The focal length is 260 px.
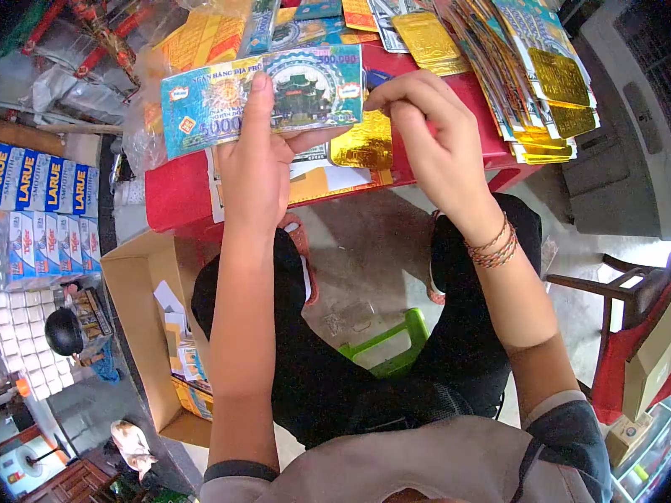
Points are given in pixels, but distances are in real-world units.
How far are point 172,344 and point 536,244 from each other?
110.9 centimetres

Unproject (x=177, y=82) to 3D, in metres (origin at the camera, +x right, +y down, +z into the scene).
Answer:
(-0.110, -0.120, 0.127)

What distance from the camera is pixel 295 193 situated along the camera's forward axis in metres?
0.267

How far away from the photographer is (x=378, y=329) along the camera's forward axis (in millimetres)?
750

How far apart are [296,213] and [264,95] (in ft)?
2.027

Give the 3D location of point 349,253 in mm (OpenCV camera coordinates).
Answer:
(42, 5, 753)

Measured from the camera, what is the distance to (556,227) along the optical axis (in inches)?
26.30

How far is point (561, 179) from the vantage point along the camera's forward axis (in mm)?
619

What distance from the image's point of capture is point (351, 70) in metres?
0.146

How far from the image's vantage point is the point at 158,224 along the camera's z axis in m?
0.303

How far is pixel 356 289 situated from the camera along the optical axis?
2.491 ft

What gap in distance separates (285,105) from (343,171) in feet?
0.349

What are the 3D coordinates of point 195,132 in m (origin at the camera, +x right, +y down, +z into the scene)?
(-0.096, -0.083, 0.145)

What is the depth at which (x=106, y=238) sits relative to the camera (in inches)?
31.05

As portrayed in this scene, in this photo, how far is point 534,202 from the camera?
26.65 inches
